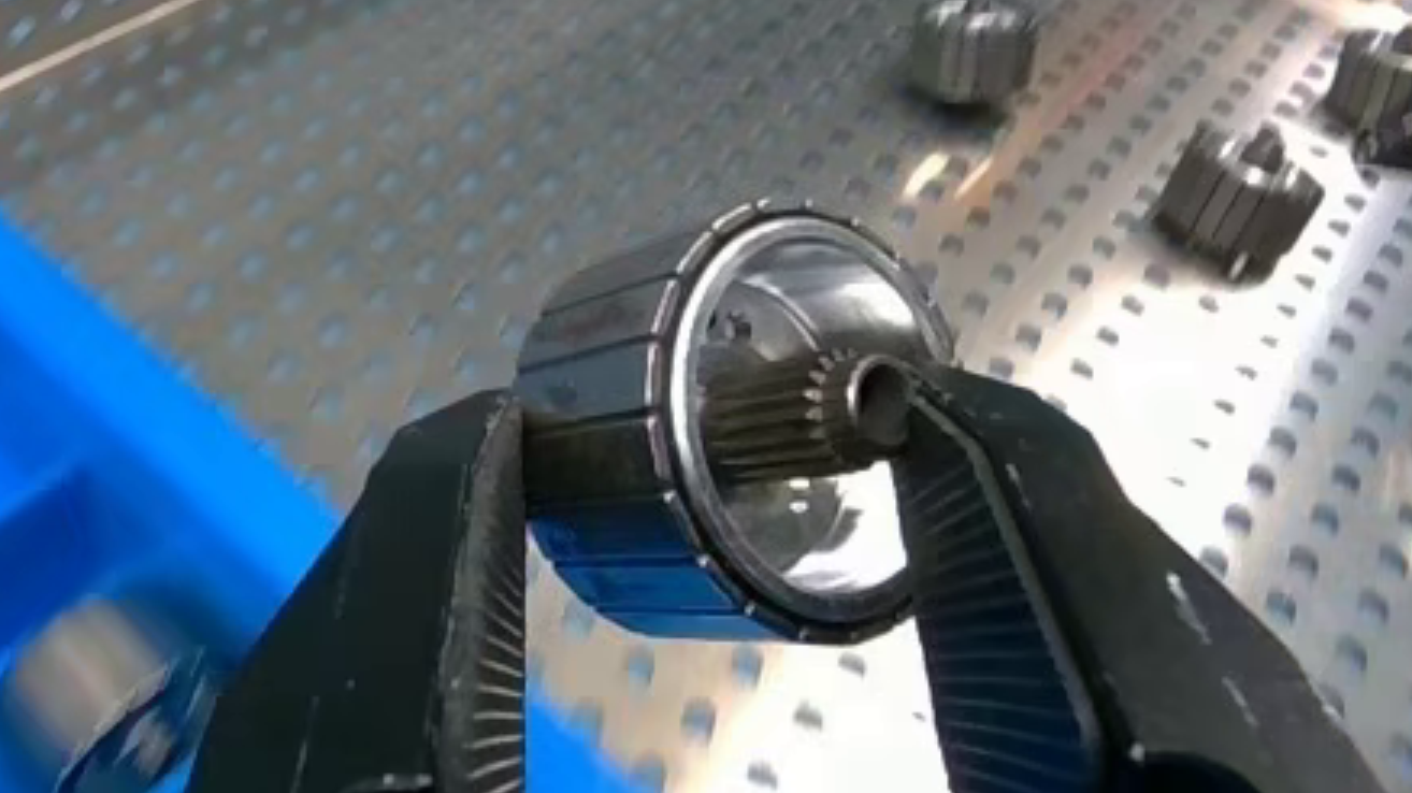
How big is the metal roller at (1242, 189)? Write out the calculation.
Real size ≈ 3.6 cm
Opposite edges: (1201, 255), (1279, 133)
Size in pixels = sqrt((1279 - 1201)^2 + (255 - 133)^2) = 145 px
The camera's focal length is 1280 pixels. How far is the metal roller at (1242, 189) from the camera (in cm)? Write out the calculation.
Depth = focal length * real size / size in pixels = 1280 * 3.6 / 145 = 31.8 cm
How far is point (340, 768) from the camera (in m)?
0.062
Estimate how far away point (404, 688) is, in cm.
6.6
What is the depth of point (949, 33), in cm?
34.7
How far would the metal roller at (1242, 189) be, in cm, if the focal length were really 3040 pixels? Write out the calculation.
Depth = focal length * real size / size in pixels = 3040 * 3.6 / 145 = 75.5 cm
